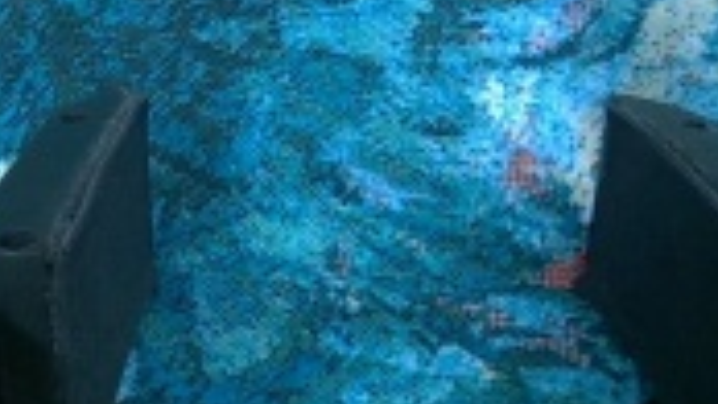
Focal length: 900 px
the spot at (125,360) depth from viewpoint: 79 mm
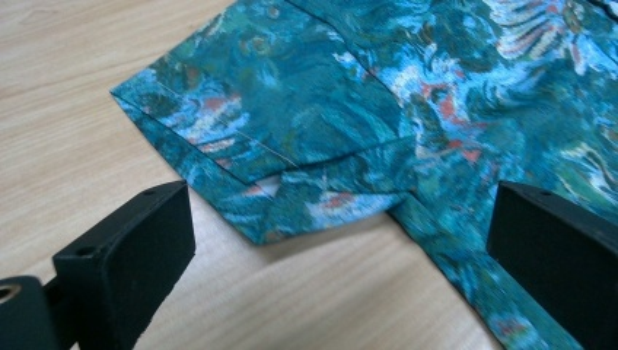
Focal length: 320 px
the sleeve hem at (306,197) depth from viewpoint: 132 mm
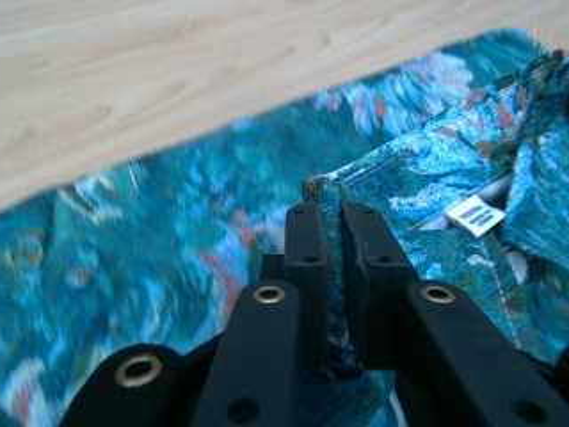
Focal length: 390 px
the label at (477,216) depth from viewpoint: 127 mm
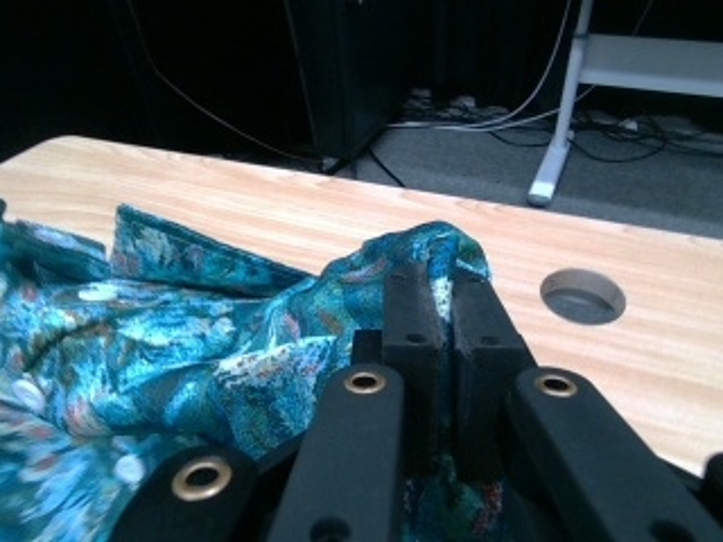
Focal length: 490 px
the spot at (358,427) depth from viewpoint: 60 mm
